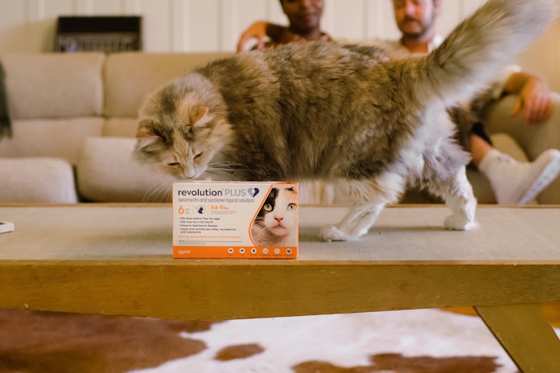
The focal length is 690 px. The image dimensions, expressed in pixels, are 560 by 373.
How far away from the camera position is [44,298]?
37.8 inches

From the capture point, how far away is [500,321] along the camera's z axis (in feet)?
3.26

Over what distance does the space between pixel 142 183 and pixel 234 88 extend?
114 cm

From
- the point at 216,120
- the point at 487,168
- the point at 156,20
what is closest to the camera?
the point at 216,120

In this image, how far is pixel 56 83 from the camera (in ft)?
9.16

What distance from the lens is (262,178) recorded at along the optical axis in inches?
47.1

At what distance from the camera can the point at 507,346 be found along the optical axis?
1006mm

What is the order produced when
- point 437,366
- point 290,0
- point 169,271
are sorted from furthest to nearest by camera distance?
point 290,0
point 437,366
point 169,271

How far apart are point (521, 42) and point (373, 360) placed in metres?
0.82

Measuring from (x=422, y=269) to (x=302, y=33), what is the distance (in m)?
1.75

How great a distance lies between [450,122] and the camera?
1.23 metres

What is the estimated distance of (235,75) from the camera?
1.21 metres

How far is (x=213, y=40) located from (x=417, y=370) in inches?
119

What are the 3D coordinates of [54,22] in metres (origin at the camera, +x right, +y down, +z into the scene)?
(-1.36, -0.99, 4.10)

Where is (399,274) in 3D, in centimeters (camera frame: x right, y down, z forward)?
(16, 12, 96)

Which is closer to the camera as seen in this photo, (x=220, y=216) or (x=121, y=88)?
(x=220, y=216)

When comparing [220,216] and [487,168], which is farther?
[487,168]

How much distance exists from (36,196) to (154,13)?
86.3 inches

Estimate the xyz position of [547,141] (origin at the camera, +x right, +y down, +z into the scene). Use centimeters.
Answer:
(85, -14, 224)

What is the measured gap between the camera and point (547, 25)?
1.04m

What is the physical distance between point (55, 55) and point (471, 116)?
174 cm

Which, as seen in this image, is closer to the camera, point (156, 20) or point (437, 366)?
point (437, 366)

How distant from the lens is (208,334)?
1.73 m
